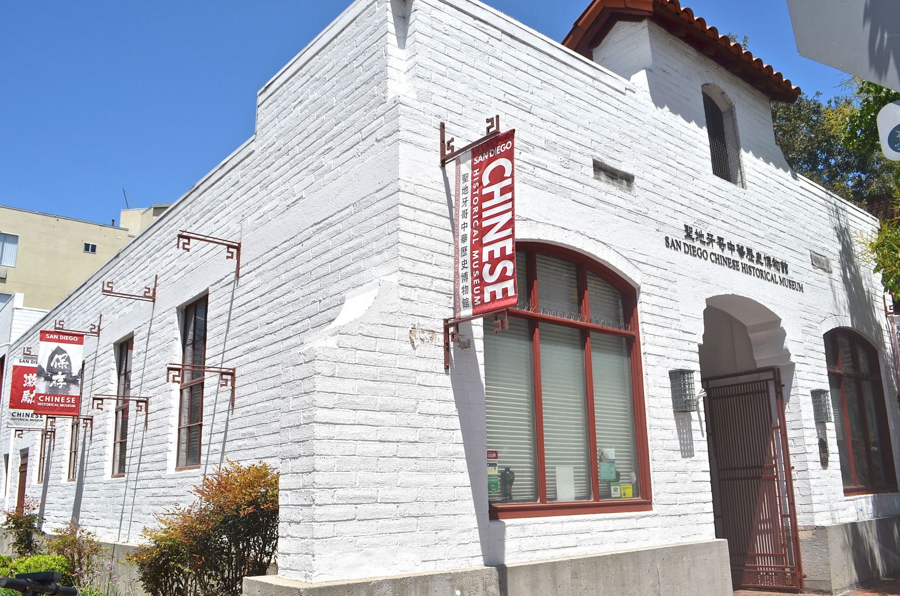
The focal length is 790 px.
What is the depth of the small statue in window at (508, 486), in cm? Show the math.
Edge pixels: (509, 466), (504, 501)
Actual size ≈ 31.5 cm
Size in pixels = √((509 - 504)² + (501 - 466)²) = 35 px
Distance from the camera = focal length · actual size / size in pixels = 790 · 31.5 / 35 = 711.0 cm
